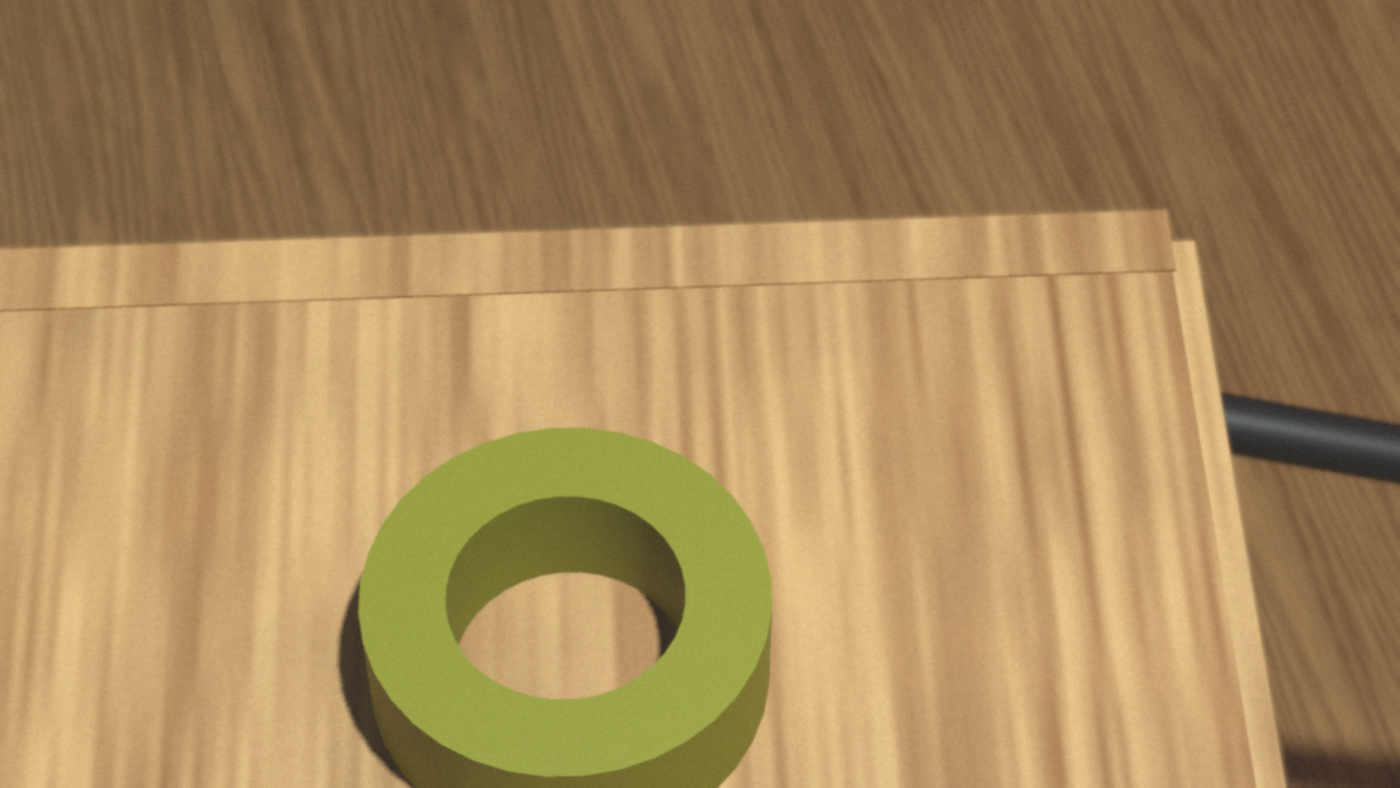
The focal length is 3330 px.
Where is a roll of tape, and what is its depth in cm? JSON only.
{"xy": [555, 528], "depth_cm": 45.8}
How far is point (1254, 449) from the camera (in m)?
0.645
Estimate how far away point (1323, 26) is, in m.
1.045
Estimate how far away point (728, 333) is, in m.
0.492
